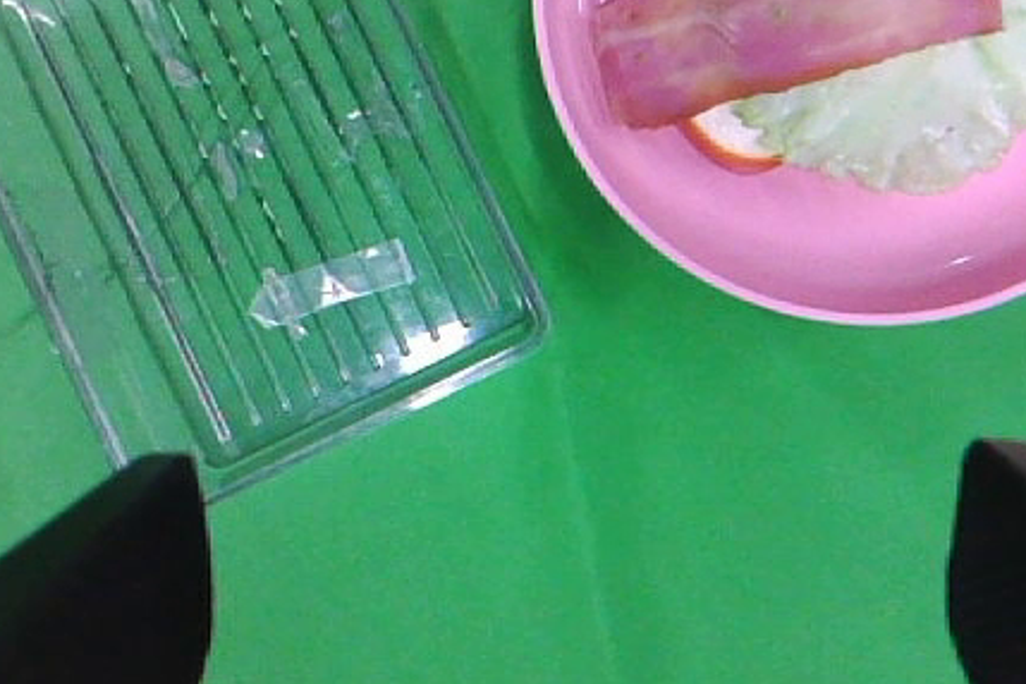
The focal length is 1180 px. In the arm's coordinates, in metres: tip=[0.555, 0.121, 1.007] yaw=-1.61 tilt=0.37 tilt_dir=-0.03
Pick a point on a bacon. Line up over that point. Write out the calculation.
Bacon: pixel (807, 8)
Spot straight below the gripper: (561, 321)
Error right in the picture ≈ 0.073 m
Error up in the picture ≈ 0.099 m
Picture right, in the arm's axes = (cos(yaw), sin(yaw)) = (cos(-1.61), sin(-1.61)) = (-0.039, -0.999)
Picture up, in the arm's axes = (-sin(yaw), cos(yaw)) = (0.999, -0.039)
Move = error right × picture right + error up × picture up = 0.073 × (-0.039, -0.999) + 0.099 × (0.999, -0.039) = (0.096, -0.077) m
New position = tip + move = (0.555, 0.121) + (0.096, -0.077) = (0.651, 0.044) m
Distance to move = √(0.096² + (-0.077)²) = 0.123 m
Lined up already (within 0.02 m)? 0.123 ≥ 0.02, so no
